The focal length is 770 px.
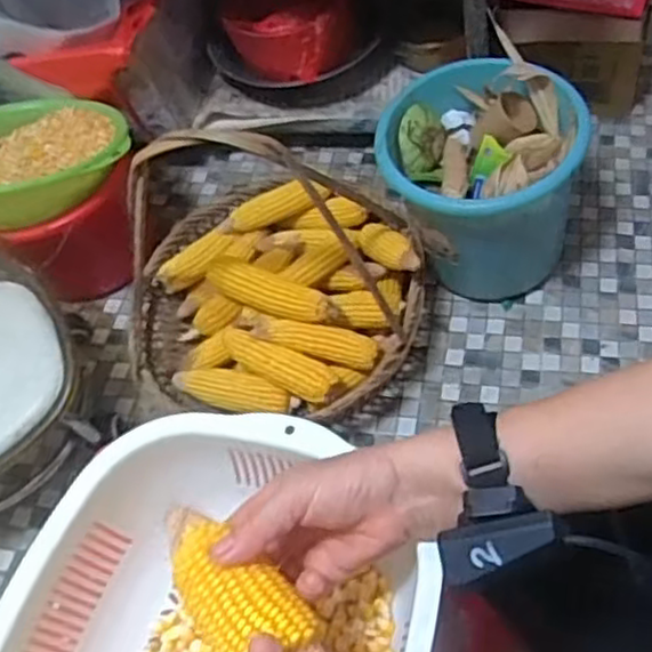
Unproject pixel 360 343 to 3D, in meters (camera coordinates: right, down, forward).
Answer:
(0.053, 0.021, 1.092)

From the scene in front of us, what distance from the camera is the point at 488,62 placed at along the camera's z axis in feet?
3.48

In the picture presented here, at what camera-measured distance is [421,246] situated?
113.7cm

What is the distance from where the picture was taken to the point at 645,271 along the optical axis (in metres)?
1.15

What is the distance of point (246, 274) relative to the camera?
112.6cm

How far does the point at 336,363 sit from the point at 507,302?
0.29 meters

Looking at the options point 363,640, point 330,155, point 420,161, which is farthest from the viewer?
point 330,155

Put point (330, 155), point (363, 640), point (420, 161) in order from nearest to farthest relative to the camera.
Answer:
point (363, 640) → point (420, 161) → point (330, 155)

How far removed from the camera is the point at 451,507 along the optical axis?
46.4 cm

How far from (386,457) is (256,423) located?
11.9cm

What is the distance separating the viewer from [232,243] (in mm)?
1239

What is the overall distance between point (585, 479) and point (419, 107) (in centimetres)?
78.1

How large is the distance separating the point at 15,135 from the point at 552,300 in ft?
2.89

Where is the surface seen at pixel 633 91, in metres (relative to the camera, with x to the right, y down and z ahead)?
(0.583, -0.444, 1.353)

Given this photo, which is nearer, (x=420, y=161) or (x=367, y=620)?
(x=367, y=620)

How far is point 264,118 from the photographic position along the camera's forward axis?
4.421 feet

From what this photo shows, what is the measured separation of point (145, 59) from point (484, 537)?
1.04 metres

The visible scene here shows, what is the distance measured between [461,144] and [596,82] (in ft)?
1.34

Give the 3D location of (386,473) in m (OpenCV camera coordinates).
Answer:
(0.038, 0.085, 0.464)

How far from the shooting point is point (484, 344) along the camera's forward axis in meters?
1.17

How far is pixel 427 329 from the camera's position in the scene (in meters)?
1.20
